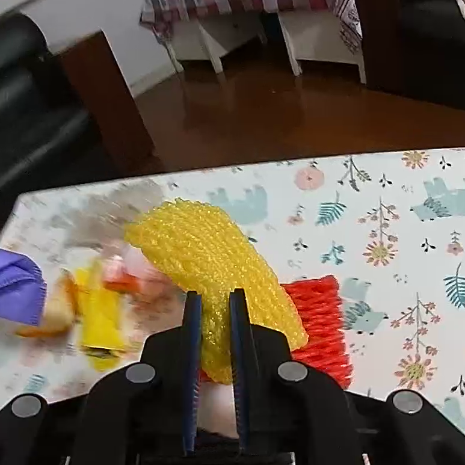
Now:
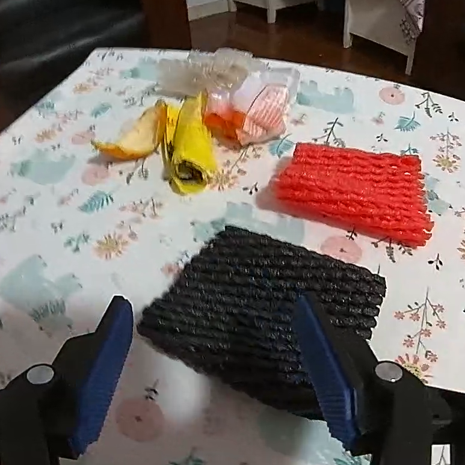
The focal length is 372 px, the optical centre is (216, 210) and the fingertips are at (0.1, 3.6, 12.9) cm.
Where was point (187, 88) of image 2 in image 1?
[98, 236]
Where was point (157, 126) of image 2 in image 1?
[70, 297]
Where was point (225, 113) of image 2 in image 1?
[122, 279]
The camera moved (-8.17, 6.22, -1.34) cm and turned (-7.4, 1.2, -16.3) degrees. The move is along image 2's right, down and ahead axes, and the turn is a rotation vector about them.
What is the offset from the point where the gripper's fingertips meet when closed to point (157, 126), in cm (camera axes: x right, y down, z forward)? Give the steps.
In image 1: (70, 297)
Lens distortion: too large to triangulate
Depth by eye ~ 28.0 cm
Right of the camera ~ -4.6 cm
Down from the camera ~ -6.5 cm
Offset = (right, down, depth) - fingertips = (-4.6, -6.5, 28.0) - (0.1, 3.6, 12.9) = (-4.7, -10.1, 15.1) cm
Between the fingers? no
